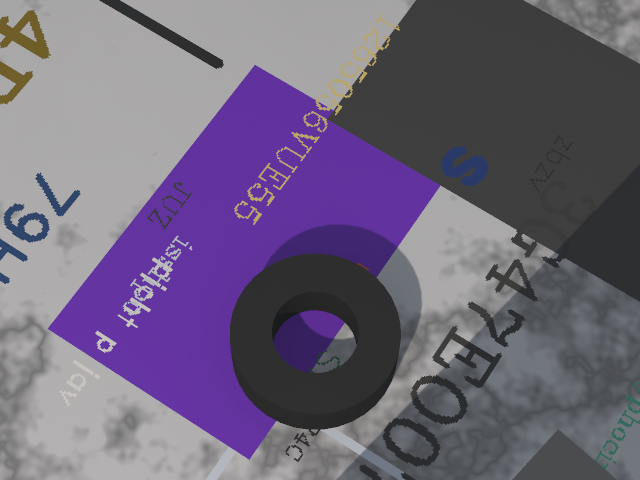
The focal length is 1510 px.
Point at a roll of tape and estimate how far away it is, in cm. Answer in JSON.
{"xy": [327, 294], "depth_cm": 56.0}
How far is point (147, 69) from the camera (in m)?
0.620
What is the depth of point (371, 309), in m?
0.557
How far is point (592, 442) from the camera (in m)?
0.557
